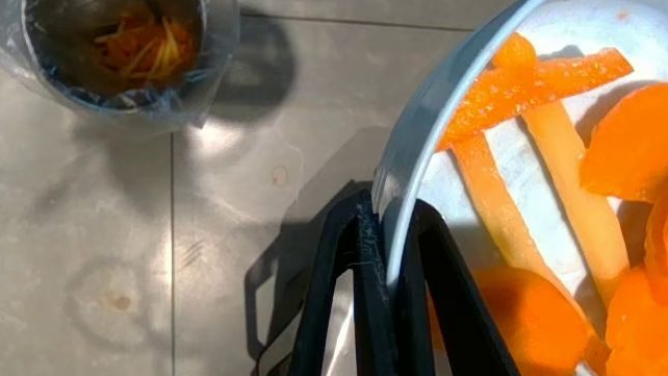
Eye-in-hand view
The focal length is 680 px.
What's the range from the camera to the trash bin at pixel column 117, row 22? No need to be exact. 94cm
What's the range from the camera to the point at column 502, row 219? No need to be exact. 14cm
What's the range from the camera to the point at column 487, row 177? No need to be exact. 13cm
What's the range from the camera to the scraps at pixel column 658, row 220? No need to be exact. 14cm
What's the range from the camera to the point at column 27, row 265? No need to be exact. 102cm
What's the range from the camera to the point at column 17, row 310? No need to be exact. 103cm
